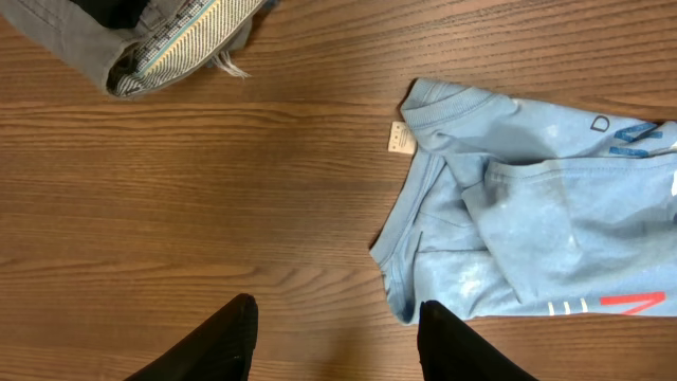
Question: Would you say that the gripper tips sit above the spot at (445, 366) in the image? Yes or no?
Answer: Yes.

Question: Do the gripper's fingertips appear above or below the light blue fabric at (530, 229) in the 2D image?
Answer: In the 2D image, the gripper's fingertips are below the light blue fabric at (530, 229).

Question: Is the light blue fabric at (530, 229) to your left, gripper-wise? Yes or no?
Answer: No.

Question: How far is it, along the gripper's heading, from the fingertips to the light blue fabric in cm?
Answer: Projected onto the approach axis, the distance from the fingertips to the light blue fabric comes to 16.1 cm.

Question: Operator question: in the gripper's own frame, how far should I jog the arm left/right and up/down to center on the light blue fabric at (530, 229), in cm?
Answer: The sideways and vertical offset from the gripper's axis to the light blue fabric at (530, 229) is 15.2 cm to the right and 7.5 cm down.

